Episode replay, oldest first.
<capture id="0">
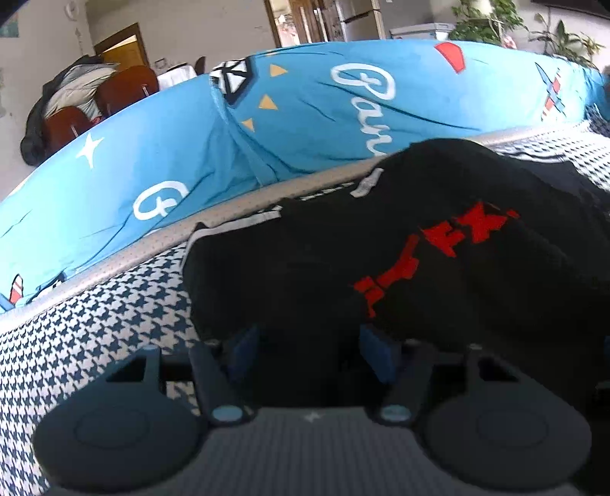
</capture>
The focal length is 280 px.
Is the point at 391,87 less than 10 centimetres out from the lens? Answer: no
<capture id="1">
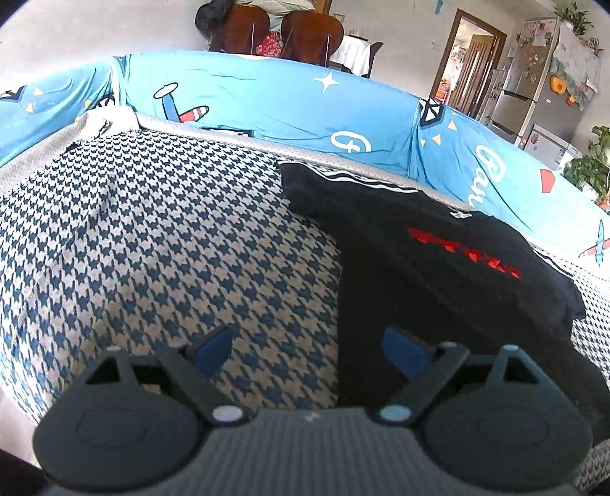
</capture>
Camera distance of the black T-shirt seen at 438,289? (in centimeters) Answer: Maybe 31.8 centimetres.
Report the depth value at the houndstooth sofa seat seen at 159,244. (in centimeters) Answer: Looks like 28.0 centimetres.
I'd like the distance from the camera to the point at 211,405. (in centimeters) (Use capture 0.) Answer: It's 6.1 centimetres away.
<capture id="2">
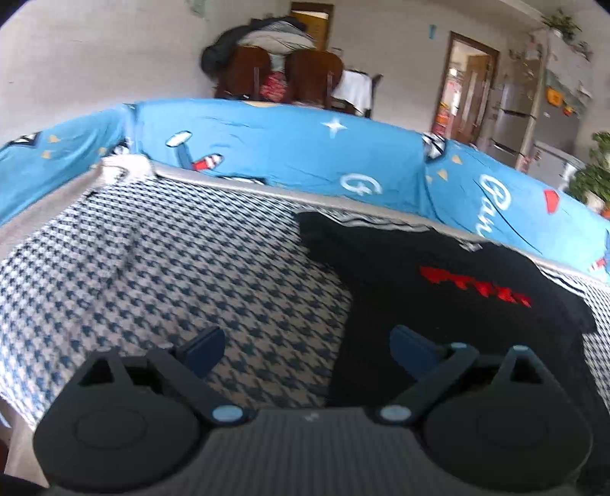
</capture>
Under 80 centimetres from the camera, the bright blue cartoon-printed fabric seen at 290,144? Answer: yes
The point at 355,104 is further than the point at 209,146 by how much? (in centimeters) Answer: by 119.8 centimetres
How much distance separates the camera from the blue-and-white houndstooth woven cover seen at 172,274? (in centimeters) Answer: Depth: 32.9 centimetres.
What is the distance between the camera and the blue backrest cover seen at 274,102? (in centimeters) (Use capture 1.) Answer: 48.8 centimetres or so.
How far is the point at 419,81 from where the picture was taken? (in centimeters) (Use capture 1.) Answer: Somewhere near 324.9 centimetres.
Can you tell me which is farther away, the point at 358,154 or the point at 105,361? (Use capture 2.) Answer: That's the point at 358,154.
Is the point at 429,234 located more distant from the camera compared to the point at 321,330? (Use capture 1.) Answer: yes
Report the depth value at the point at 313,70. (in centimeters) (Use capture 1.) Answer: The camera is 46.0 centimetres from the point at 313,70.
